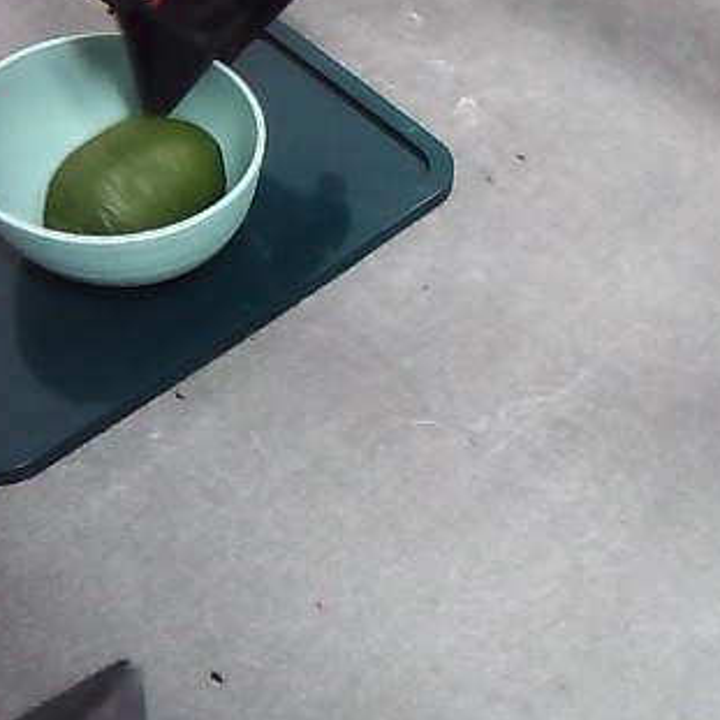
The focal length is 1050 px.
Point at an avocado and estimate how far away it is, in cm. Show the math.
Position in the image: (137, 172)
Edge pixels: (52, 175), (225, 175)
Size in pixels = 225 − 52 = 173 px
Real size ≈ 6.8 cm
Depth = focal length × real size ÷ size in pixels = 1050 × 6.8 ÷ 173 = 41.3 cm
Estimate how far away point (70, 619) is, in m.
0.38
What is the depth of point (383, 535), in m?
0.41
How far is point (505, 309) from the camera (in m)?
0.48
